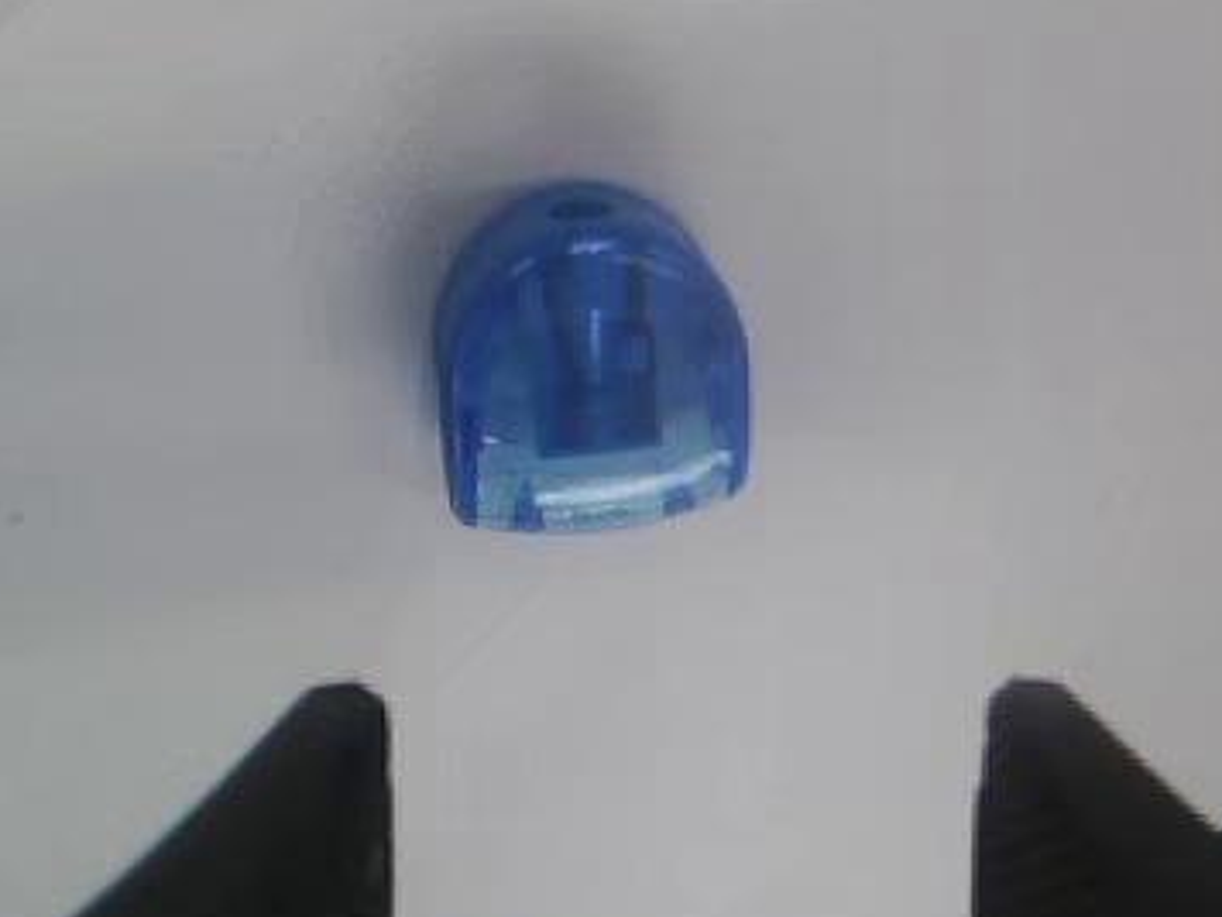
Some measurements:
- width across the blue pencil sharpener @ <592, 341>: 1.4 inches
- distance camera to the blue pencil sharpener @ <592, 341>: 7.4 inches
